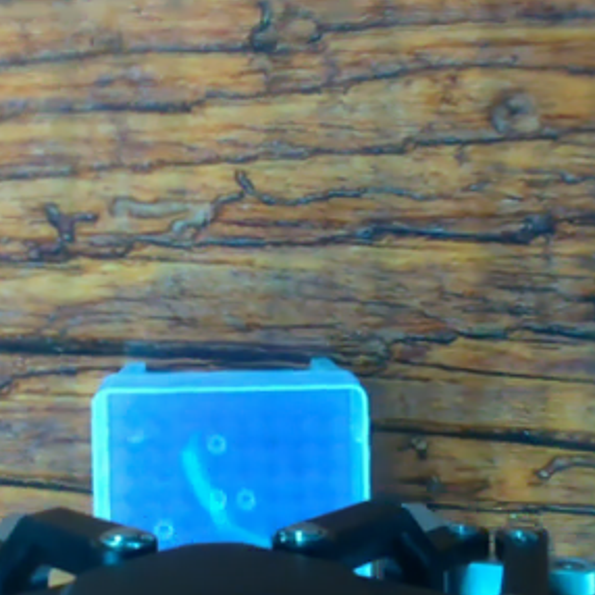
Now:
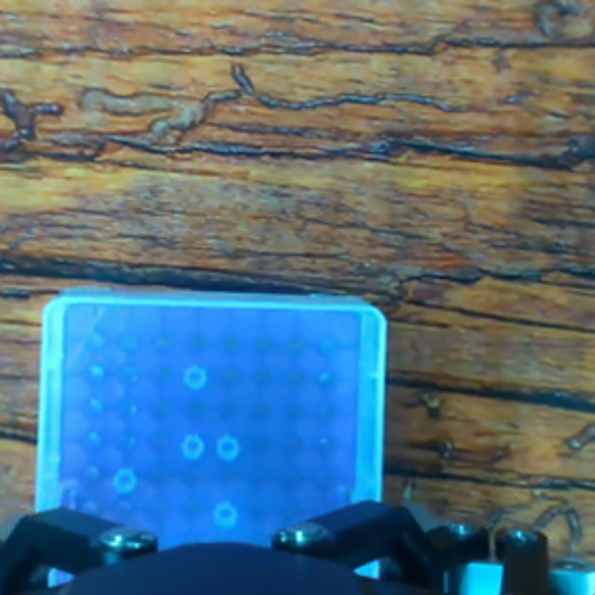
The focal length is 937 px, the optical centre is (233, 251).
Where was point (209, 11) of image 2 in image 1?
[214, 128]
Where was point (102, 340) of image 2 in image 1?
[141, 417]
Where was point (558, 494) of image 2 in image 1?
[531, 517]
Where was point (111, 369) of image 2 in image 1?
[148, 439]
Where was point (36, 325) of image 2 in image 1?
[84, 396]
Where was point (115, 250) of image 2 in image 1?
[147, 330]
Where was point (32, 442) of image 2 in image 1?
[85, 494]
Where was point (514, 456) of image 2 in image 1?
[492, 487]
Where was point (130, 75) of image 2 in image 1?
[151, 185]
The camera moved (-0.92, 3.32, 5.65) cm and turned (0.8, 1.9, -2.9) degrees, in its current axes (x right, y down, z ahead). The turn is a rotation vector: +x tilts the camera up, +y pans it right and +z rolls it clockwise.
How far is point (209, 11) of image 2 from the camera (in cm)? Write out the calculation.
Same point in image 1: (214, 128)
Lens distortion: small
With the camera's turn undone = (214, 128) rotated by (-0.8, -1.9, 2.9) degrees = (189, 140)
Shift in y = 140 - 11 = 129 px
Pixels from centre = 140 - 251 = -111 px
Depth = (focal length * move down - pixels from centre * move ahead) / shift = (937 * 3.32 - (-111) * 5.65) / 129 = (3110.84 - (-627.15)) / 129 = 3737.99 / 129 = 29.0 cm
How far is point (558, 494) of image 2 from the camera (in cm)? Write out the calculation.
Same point in image 1: (531, 517)
Lens distortion: small
With the camera's turn undone = (531, 517) rotated by (-0.8, -1.9, 2.9) degrees = (484, 542)
Shift in x = 484 - 558 = -74 px
Pixels from centre = 484 - 233 = 251 px
Depth = (focal length * move right - pixels from centre * move ahead) / shift = (937 * (-0.92) - 251 * 5.65) / (-74) = (-862.04 - 1418.15) / (-74) = -2280.19 / (-74) = 30.8 cm
